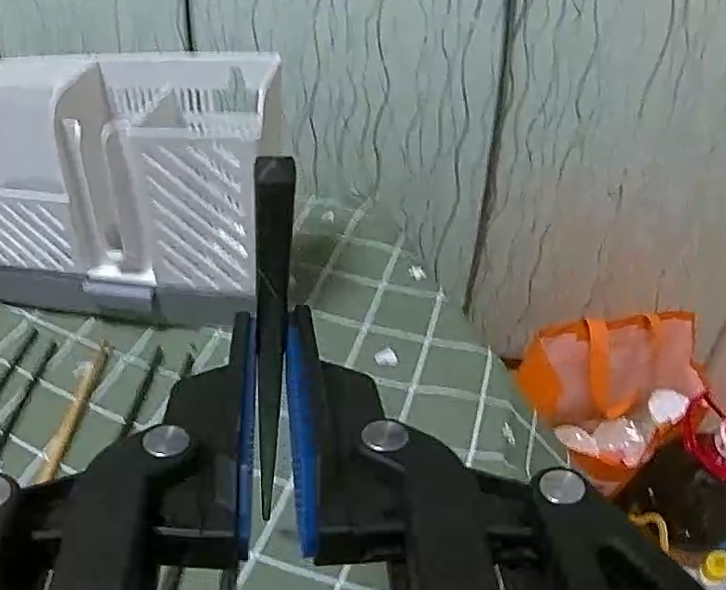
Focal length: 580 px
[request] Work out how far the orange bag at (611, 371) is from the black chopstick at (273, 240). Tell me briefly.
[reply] Looks like 680 millimeters.
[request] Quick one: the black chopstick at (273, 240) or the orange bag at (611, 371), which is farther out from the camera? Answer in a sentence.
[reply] It's the orange bag.
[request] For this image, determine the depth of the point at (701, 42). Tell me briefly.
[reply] Looks like 560 millimeters.
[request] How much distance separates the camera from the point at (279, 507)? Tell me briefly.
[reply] Looks like 312 millimeters.
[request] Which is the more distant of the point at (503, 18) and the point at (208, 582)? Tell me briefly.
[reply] the point at (503, 18)
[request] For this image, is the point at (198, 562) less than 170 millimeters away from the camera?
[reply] Yes
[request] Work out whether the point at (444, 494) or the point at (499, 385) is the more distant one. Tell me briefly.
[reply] Farther: the point at (499, 385)
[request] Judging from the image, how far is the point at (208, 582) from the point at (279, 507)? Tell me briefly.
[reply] 61 millimeters
